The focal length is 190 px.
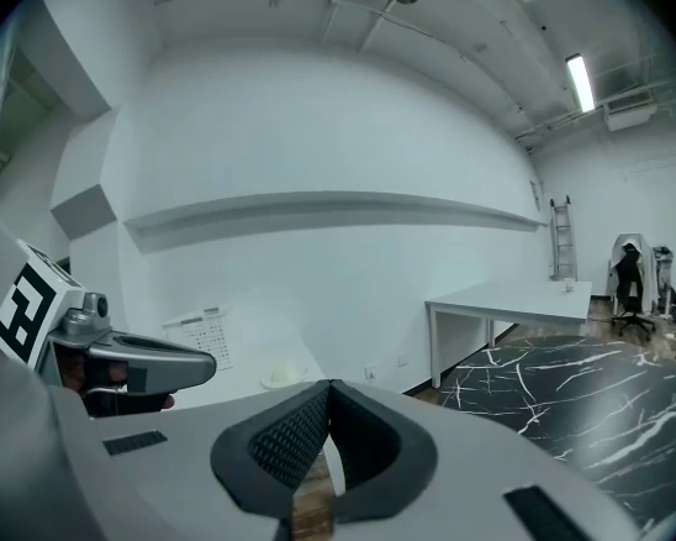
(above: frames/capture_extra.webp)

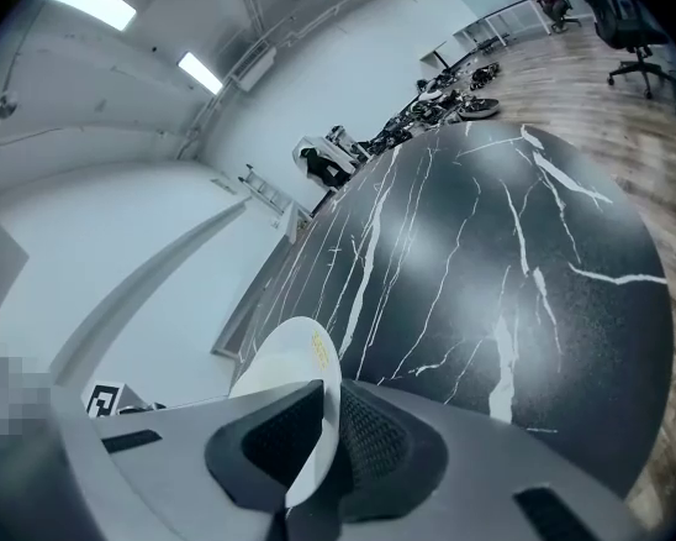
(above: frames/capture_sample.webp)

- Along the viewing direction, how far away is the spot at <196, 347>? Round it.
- Somewhere near 1.00 metres.
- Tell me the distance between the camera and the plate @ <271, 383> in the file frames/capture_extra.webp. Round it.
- 0.46 metres, roughly.
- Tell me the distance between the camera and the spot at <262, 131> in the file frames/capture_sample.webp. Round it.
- The camera is 3.38 metres from the spot at <262, 131> in the file frames/capture_sample.webp.
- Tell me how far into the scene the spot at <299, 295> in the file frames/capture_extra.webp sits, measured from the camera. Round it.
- Approximately 1.01 metres.
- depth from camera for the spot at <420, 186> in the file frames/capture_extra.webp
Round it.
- Roughly 1.19 metres from the viewpoint.
